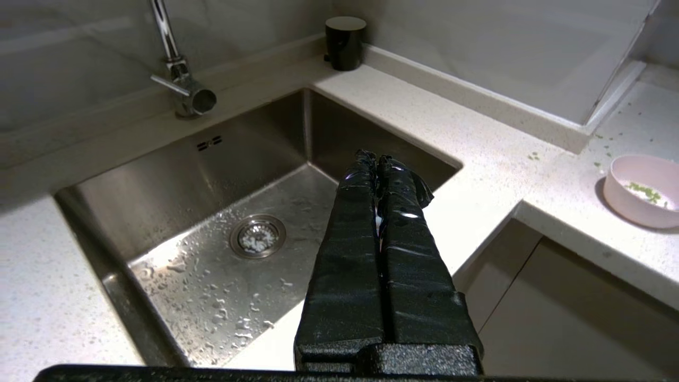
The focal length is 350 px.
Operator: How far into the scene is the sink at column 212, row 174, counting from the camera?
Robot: 697 millimeters
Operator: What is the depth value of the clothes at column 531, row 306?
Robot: not in this picture
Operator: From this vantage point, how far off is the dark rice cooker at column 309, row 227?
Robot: not in the image
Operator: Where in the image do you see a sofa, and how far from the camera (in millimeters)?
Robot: no sofa in this image
